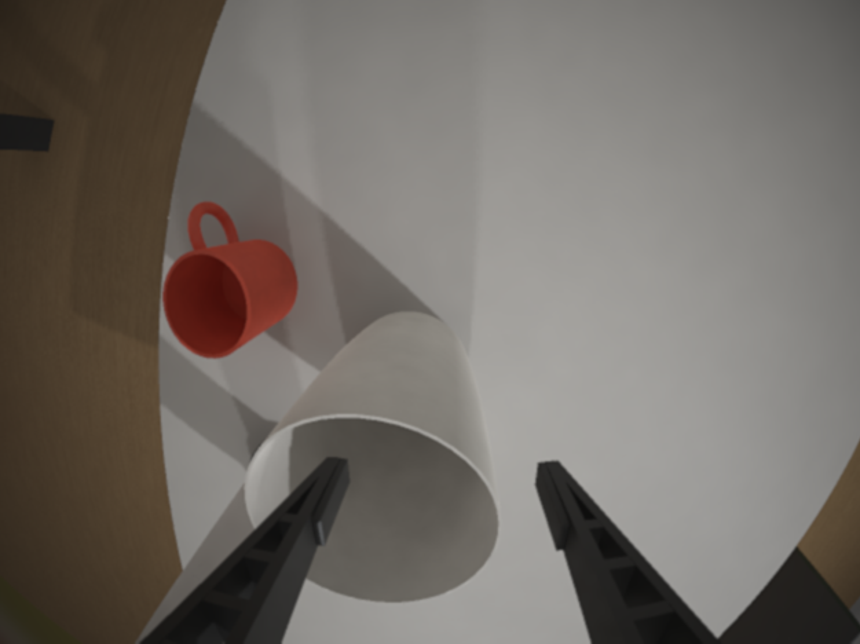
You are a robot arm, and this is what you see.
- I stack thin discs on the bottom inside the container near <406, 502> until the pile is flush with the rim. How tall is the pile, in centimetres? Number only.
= 18.9
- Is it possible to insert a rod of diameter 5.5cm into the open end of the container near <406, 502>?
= Yes
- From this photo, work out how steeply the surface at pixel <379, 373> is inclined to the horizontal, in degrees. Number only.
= 89
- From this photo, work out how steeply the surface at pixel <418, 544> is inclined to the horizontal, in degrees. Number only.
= 90
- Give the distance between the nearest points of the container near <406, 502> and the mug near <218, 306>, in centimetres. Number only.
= 5.8
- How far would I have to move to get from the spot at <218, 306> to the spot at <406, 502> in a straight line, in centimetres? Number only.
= 22.5
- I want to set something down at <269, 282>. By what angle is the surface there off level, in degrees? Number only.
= 90
